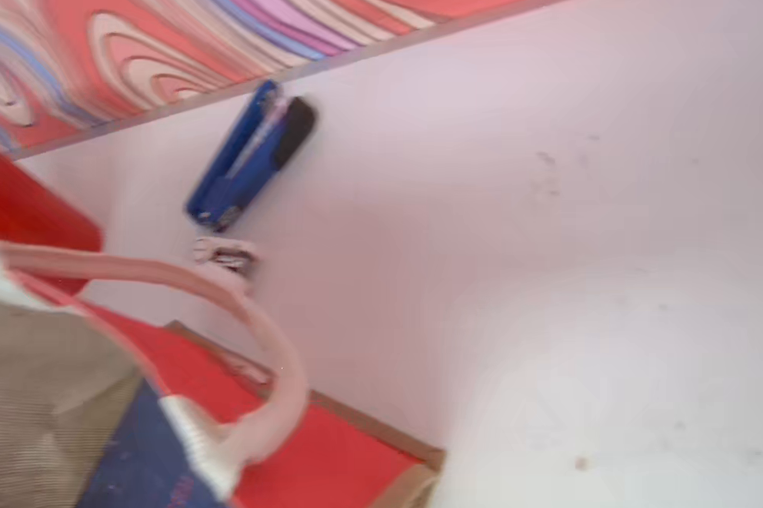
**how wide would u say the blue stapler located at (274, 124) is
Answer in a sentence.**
The blue stapler located at (274, 124) has a width of 56 mm.

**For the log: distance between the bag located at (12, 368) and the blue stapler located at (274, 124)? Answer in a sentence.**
The segment joining the bag located at (12, 368) and the blue stapler located at (274, 124) has a length of 316 mm.

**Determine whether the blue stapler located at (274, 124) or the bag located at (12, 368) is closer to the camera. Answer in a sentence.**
When the blue stapler located at (274, 124) and the bag located at (12, 368) are compared by distance to the camera, the closer is the bag.

